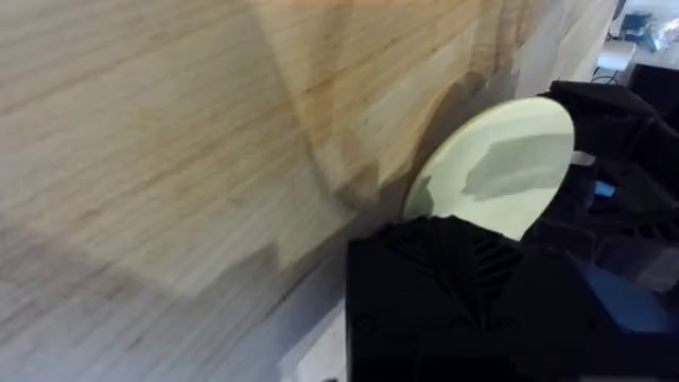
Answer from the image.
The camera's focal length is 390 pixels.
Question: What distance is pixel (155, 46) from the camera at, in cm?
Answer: 7.1 cm

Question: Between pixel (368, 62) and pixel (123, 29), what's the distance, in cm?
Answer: 7.8 cm

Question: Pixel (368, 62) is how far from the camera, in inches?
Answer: 5.0 in

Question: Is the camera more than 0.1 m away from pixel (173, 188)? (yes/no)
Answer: no

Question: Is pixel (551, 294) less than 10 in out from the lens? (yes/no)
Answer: yes

